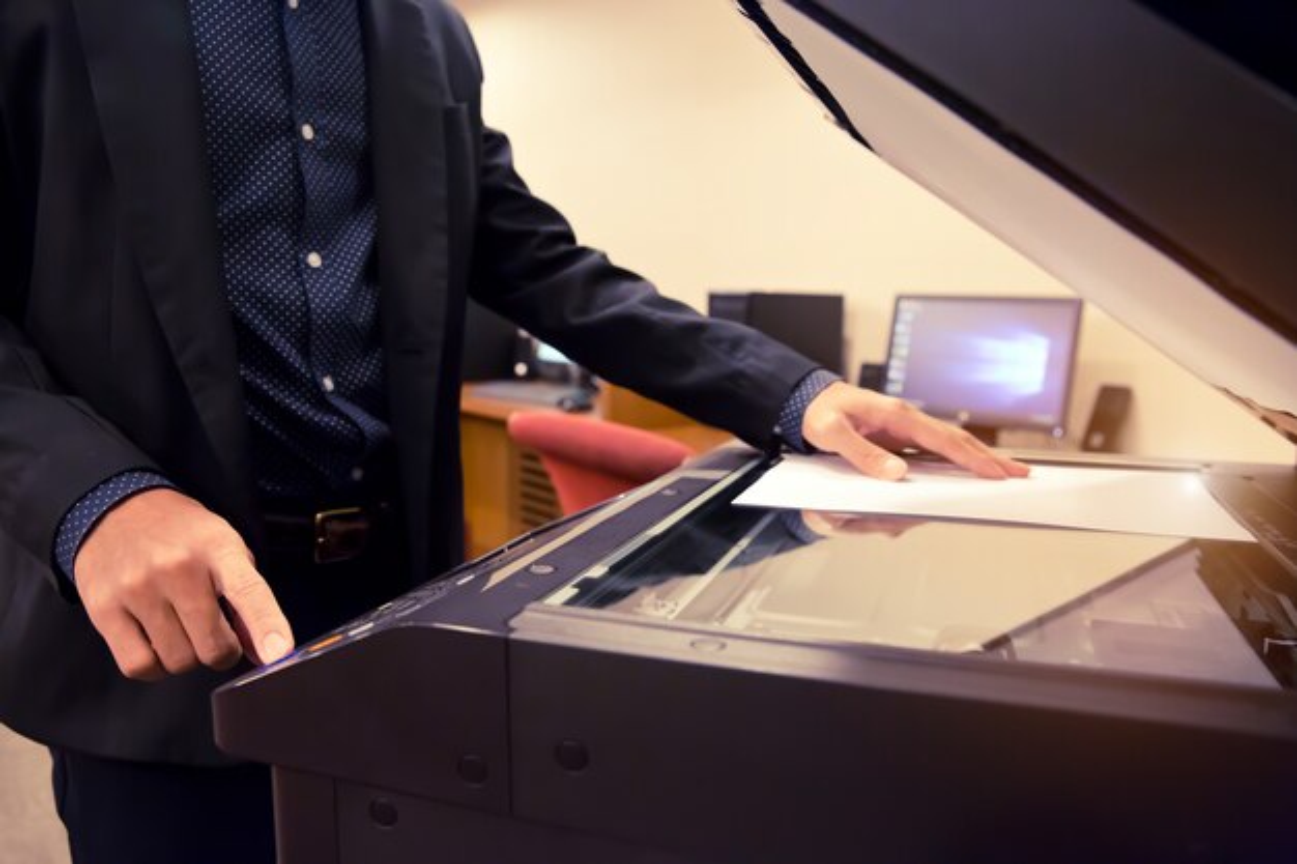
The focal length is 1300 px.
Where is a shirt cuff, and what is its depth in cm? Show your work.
Location: (96, 512)
Edge pixels: (54, 554), (150, 471)
Size in the image = sqrt((150 - 54)**2 + (554 - 471)**2) = 127 px
True size ~ 7.3 cm
Distance = focal length * true size / size in the image = 1300 * 7.3 / 127 = 74.7 cm
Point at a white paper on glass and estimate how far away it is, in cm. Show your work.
Location: (1007, 498)
Edge pixels: (746, 490), (1252, 539)
Size in the image = sqrt((1252 - 746)**2 + (539 - 490)**2) = 508 px
True size ~ 33.0 cm
Distance = focal length * true size / size in the image = 1300 * 33.0 / 508 = 84.4 cm
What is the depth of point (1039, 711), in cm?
60.9
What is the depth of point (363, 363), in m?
0.943
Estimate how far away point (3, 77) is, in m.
0.827
